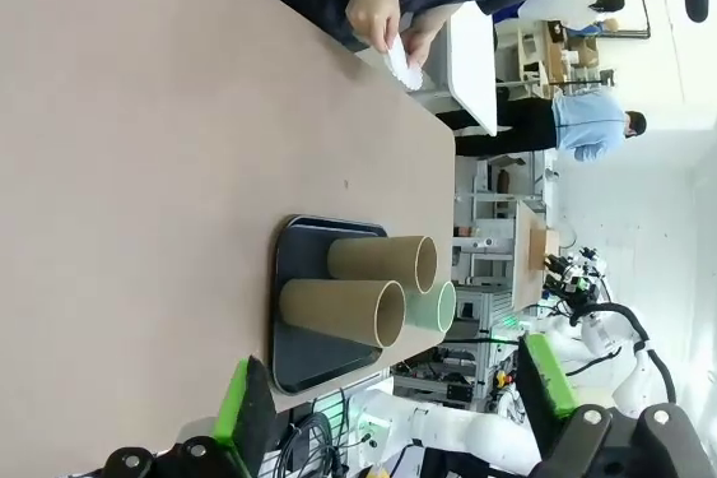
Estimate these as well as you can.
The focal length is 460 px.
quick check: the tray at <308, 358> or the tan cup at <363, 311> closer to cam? The tan cup
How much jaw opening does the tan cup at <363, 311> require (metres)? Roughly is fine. 0.07 metres
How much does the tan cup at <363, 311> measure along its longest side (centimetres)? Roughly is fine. 17 centimetres
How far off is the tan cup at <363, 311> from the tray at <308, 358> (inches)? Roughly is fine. 8 inches
